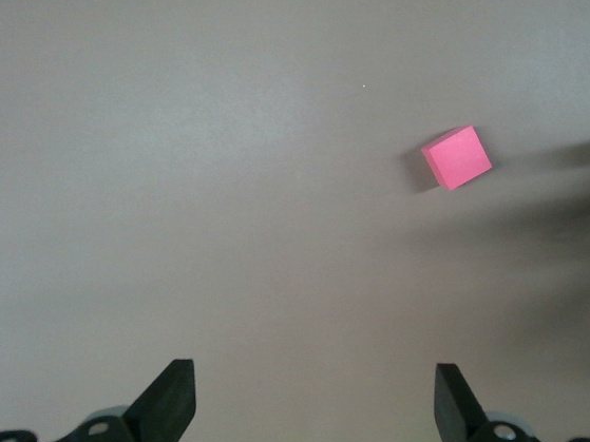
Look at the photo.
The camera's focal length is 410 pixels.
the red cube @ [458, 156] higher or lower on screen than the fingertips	higher
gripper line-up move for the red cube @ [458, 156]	6.1 inches right, 4.9 inches up
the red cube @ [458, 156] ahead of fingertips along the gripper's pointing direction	13.9 inches
